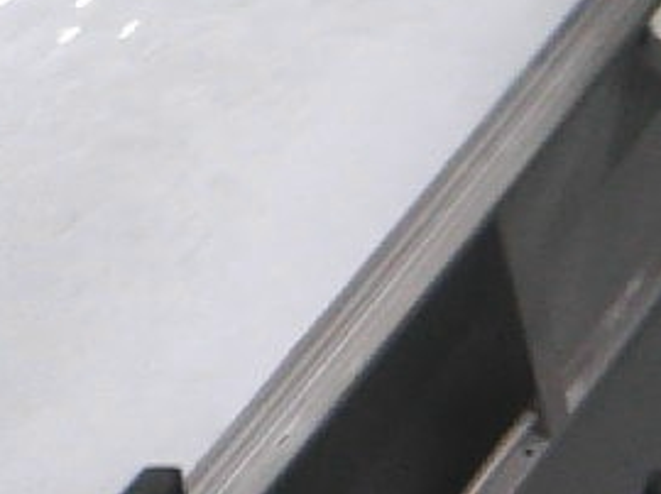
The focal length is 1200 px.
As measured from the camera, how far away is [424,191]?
316mm

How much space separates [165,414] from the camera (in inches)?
11.45

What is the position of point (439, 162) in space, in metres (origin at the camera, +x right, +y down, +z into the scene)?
(0.029, -0.022, 0.317)

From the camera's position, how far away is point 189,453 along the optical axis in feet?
0.971

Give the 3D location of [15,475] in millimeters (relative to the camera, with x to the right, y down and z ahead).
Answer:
(-70, 51, 277)

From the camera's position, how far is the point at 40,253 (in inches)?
10.68

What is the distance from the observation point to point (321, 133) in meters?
0.299

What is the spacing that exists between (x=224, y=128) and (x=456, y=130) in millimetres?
66

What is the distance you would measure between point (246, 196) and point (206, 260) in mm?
18

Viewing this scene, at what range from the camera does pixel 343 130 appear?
302 millimetres

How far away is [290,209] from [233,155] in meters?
0.020

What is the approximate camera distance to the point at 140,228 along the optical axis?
0.922ft

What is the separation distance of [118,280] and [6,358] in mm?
29

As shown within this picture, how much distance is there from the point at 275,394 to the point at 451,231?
0.208ft

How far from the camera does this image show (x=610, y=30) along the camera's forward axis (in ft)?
1.084

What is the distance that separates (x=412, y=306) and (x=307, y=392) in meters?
0.035

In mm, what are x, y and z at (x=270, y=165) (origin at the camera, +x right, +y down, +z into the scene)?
(-15, -20, 294)

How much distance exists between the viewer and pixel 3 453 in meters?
0.274
